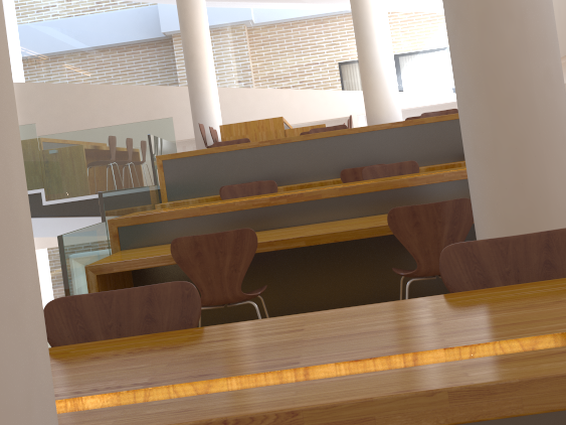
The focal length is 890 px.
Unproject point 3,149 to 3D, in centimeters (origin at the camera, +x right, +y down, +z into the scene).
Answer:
(-29, -7, 94)

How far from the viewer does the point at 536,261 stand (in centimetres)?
215

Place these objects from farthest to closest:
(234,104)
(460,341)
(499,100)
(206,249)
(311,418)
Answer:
(234,104)
(206,249)
(499,100)
(460,341)
(311,418)

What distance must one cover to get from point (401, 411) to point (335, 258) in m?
3.72

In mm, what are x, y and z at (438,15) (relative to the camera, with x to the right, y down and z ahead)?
(2623, -3305, 14768)

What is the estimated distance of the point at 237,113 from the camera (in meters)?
14.8

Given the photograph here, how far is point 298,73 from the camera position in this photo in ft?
49.0

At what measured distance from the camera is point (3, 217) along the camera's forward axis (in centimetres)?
93

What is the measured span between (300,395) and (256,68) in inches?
550

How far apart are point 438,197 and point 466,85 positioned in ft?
4.99

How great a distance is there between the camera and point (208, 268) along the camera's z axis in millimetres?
3987

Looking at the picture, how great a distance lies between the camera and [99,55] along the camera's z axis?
15.1m

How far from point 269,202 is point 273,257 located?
300 millimetres

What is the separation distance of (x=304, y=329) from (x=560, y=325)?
0.51 metres

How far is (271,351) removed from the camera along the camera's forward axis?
5.23ft

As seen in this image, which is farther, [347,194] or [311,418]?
[347,194]

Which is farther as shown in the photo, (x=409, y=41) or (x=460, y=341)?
(x=409, y=41)

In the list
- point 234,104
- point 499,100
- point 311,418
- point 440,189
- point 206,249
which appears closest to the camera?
point 311,418

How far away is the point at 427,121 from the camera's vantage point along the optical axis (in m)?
7.69

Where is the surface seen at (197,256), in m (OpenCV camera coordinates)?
(-0.38, 0.19, 3.98)

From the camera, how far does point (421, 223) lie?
12.9ft

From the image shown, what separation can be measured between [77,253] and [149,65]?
36.9 feet

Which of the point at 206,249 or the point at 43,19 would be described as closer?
the point at 206,249
